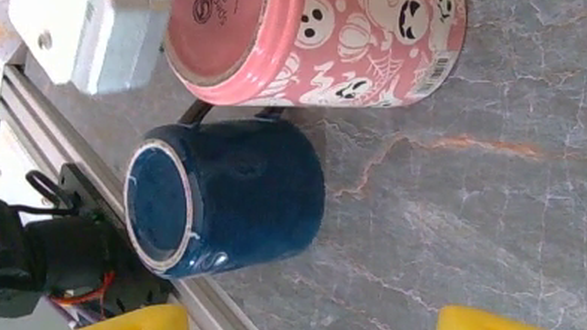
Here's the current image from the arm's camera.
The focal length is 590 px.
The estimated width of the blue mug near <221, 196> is 0.112 metres.
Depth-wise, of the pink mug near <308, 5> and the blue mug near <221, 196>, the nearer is the pink mug.
